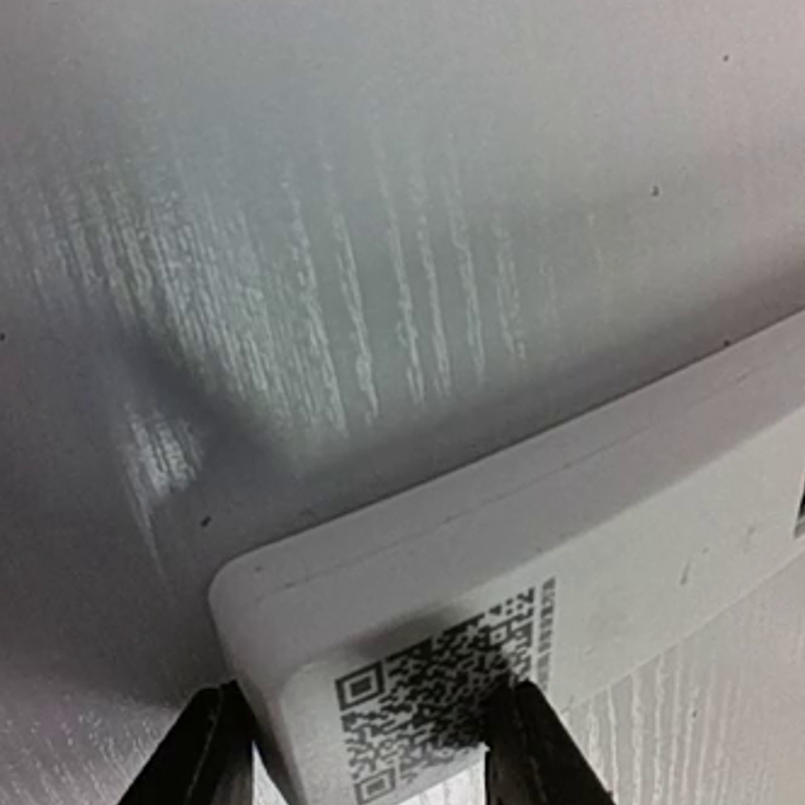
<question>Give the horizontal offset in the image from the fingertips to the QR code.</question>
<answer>right: 6 millimeters</answer>
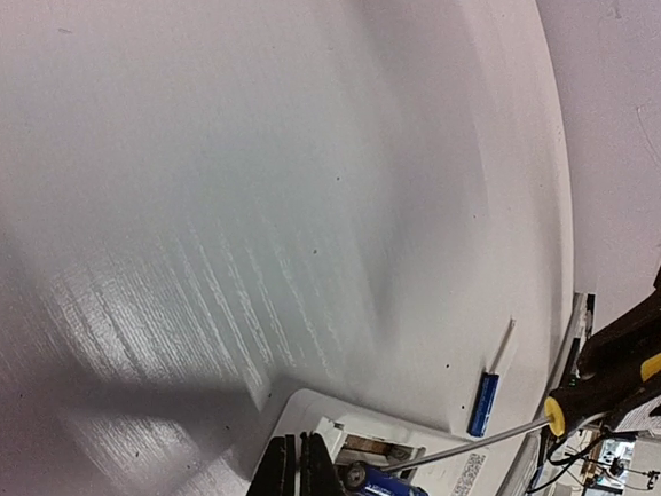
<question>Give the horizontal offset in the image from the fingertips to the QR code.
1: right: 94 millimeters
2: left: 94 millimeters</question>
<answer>1</answer>
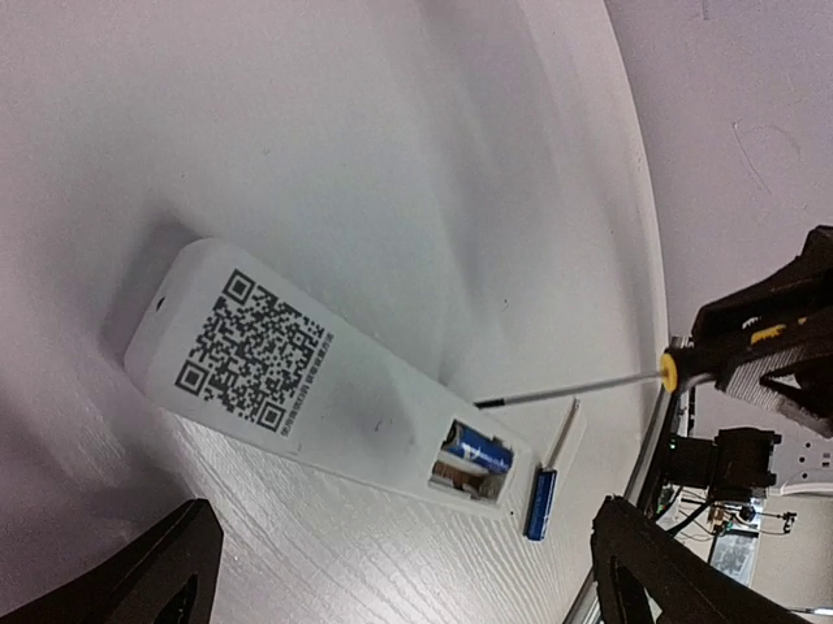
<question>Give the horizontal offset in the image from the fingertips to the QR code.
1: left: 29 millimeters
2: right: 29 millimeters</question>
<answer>1</answer>
